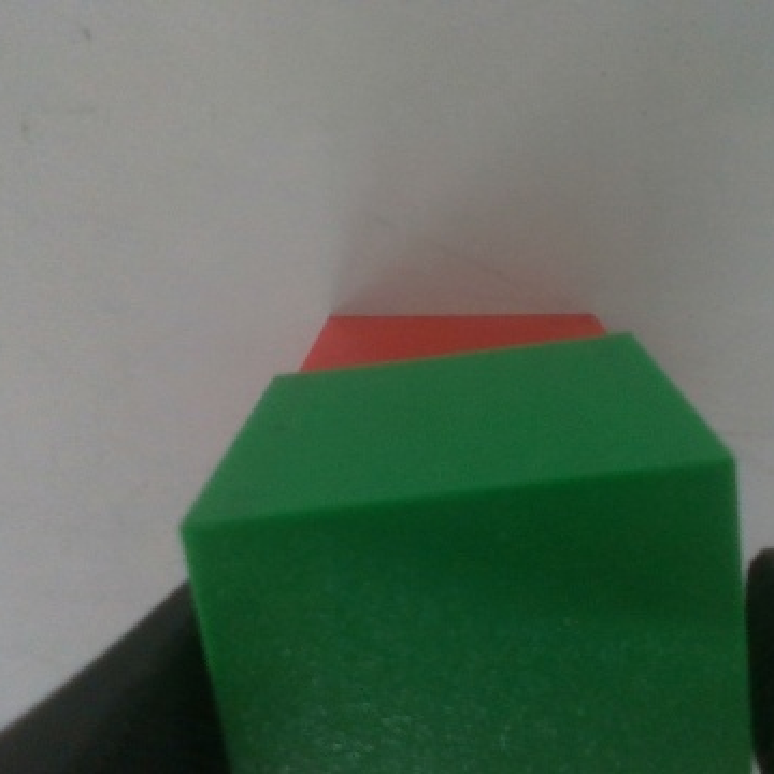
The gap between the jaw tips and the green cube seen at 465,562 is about 0.03 metres.
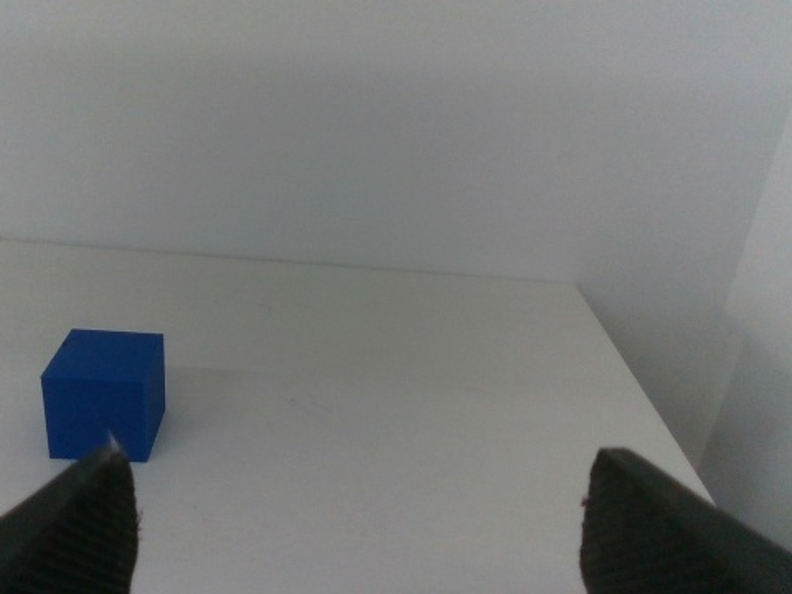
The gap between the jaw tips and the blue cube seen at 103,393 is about 0.28 metres.
